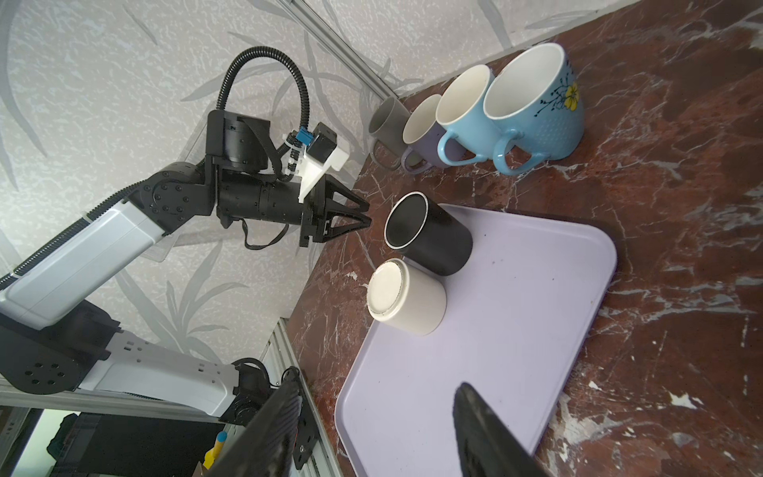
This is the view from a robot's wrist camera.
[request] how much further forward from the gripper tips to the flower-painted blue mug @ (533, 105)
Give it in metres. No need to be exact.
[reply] 0.23 metres
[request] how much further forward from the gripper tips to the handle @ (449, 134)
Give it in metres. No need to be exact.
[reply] 0.33 metres
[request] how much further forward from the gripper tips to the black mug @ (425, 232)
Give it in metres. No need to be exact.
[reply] 0.24 metres
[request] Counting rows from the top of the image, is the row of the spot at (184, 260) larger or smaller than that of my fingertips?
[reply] smaller
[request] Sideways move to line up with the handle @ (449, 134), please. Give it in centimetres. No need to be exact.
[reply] 11 centimetres right
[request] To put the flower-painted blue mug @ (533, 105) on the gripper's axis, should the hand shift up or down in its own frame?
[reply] up
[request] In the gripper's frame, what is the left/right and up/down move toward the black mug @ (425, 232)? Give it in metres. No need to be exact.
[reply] 0.07 metres right, 0.05 metres down
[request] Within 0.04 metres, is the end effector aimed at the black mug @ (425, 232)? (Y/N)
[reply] N
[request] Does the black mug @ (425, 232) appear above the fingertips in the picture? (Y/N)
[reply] Y
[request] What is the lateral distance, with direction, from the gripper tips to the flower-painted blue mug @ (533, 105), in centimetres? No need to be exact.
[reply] 16 centimetres right
